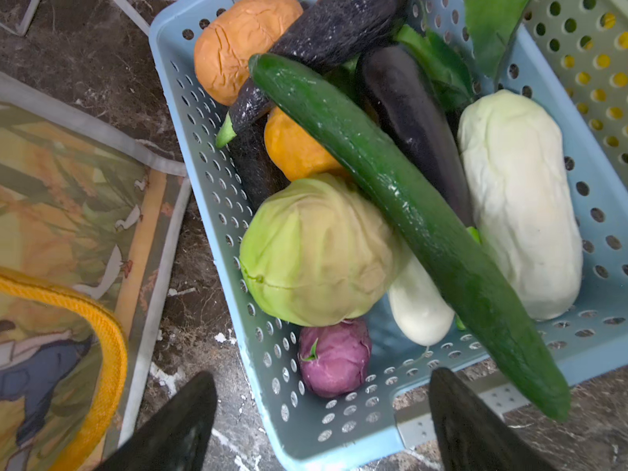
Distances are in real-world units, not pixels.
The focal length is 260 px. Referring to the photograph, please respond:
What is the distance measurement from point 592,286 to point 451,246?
4.27 inches

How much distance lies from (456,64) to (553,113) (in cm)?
6.1

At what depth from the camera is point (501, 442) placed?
60 mm

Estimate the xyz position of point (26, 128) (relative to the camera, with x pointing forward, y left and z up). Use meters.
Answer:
(0.159, 0.166, 0.058)

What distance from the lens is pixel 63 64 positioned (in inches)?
12.72

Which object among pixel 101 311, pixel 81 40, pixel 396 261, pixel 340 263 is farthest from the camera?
pixel 81 40

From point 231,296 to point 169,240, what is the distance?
0.475 ft

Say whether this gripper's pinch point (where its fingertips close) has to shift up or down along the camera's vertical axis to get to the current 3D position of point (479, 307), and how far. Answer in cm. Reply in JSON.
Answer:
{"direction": "up", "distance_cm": 2.0}

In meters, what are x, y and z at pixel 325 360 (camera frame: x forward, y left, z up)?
(0.168, -0.008, -0.075)

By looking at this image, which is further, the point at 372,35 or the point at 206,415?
the point at 372,35

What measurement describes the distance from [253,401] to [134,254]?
16.0cm

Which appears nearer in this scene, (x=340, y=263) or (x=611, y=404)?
(x=340, y=263)

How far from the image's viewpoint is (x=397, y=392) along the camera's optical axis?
158 mm

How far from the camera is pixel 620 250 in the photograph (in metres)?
0.130

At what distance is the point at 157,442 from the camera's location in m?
0.065

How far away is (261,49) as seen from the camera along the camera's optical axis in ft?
0.602

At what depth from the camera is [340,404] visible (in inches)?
6.91

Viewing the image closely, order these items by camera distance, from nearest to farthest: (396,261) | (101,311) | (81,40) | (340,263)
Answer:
(340,263) < (396,261) < (101,311) < (81,40)

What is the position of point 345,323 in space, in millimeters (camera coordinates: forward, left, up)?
(176, -22, -55)

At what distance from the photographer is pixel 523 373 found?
0.108 metres

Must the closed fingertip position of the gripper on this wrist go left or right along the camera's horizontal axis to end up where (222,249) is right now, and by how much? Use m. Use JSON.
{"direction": "left", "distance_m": 0.059}

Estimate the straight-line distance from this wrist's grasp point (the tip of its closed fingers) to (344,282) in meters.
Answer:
0.047

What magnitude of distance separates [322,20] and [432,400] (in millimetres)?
195

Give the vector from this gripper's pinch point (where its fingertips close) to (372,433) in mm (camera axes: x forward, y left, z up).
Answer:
(40, -28, -45)

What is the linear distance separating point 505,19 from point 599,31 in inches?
2.80

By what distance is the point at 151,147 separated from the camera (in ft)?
0.929

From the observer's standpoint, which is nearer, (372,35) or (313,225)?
(313,225)
